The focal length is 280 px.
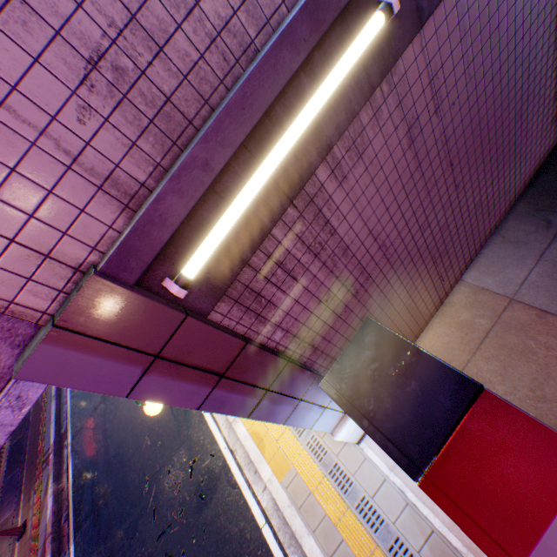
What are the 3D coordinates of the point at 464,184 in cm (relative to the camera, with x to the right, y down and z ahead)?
(228, -116, 341)

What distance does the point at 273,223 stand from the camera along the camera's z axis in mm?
2008

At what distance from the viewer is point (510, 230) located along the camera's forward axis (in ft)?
14.6

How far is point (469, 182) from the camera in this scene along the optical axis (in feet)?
11.4

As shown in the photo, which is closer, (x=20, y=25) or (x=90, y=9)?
(x=20, y=25)

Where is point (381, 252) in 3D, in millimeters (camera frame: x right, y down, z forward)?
(1101, -274, 2973)

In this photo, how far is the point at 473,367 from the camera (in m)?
3.91

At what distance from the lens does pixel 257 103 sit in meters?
1.54

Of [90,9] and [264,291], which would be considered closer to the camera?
[90,9]

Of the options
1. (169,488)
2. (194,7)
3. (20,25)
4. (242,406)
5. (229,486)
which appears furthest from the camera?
(169,488)

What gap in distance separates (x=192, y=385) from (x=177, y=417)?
619cm

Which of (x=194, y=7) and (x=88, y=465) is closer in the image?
(x=194, y=7)

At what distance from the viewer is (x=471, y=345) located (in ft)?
13.3

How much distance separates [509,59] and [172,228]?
12.8 feet

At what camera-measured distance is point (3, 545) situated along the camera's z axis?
28.0ft

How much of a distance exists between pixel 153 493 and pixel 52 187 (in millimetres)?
7769

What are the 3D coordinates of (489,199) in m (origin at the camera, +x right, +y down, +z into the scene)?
(3.04, -1.13, 4.01)

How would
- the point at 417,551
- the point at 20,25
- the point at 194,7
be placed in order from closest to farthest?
the point at 20,25
the point at 194,7
the point at 417,551

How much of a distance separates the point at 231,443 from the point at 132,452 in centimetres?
363

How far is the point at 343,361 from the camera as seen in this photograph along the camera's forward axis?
2865 mm

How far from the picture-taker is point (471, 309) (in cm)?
425

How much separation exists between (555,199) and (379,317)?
3.50 metres

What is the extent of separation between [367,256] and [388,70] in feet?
5.03
